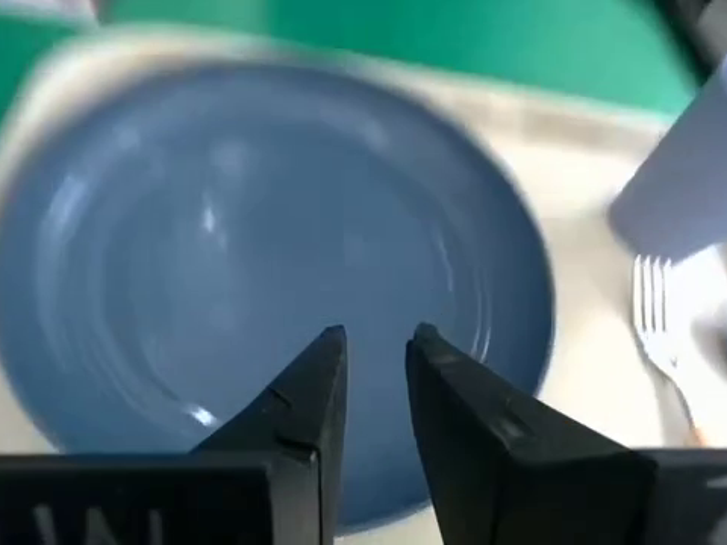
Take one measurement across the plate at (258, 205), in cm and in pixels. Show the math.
Actual size ≈ 24.6 cm
Opposite edges: (6, 204), (545, 362)
Apparent size = √((545 − 6)² + (362 − 204)²) = 562 px
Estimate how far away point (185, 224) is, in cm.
25.6
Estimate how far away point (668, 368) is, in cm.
27.0
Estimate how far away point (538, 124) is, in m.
0.364
